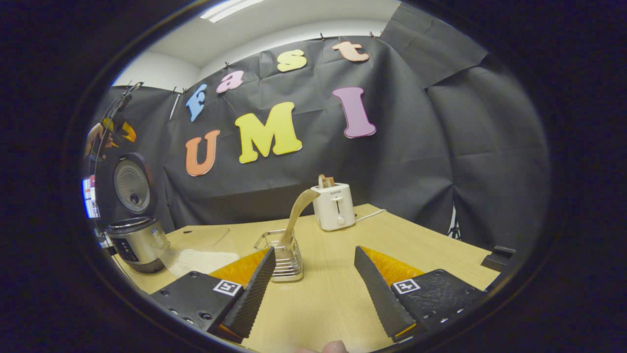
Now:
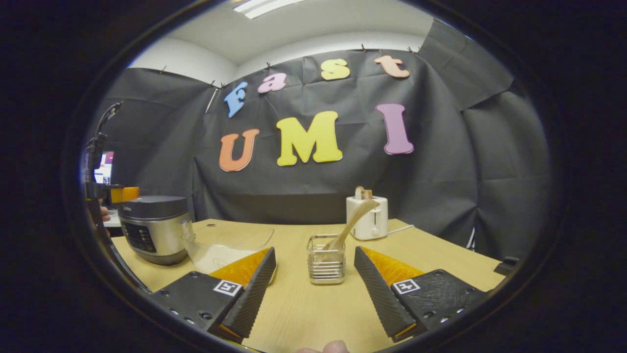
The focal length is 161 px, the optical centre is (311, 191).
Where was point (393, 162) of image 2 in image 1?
[355, 146]
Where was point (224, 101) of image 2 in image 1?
[186, 106]
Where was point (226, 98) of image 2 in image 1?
[188, 102]
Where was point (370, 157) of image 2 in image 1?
[330, 143]
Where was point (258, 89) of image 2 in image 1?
[217, 89]
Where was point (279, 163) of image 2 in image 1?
[241, 160]
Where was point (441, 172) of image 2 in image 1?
[409, 152]
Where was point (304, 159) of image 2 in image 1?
[265, 153]
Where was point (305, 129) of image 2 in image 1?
[263, 123]
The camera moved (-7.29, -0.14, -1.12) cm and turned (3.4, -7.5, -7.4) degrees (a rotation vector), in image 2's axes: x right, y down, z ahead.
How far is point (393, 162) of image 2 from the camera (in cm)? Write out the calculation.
Same point in image 1: (355, 146)
Lens distortion: too large to triangulate
Estimated depth: about 70.8 cm
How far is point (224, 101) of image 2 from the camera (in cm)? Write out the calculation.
Same point in image 1: (186, 106)
Lens distortion: too large to triangulate
Estimated depth: about 107.1 cm
